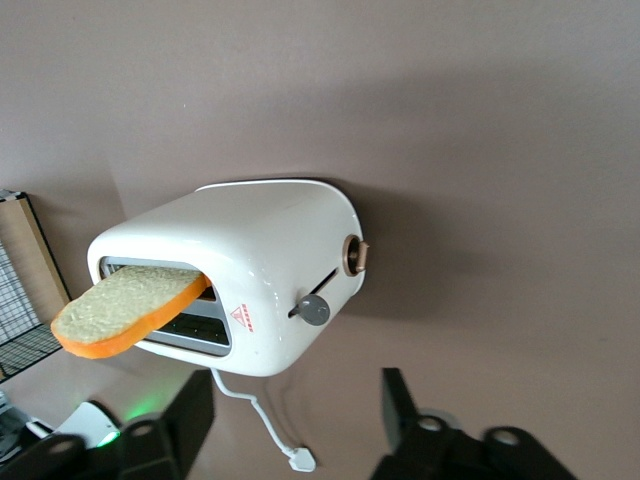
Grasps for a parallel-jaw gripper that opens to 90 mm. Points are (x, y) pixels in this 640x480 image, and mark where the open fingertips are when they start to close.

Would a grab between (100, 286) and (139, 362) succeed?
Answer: Yes

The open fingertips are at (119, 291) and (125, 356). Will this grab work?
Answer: Yes

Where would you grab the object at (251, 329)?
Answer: [[74, 280], [151, 366]]

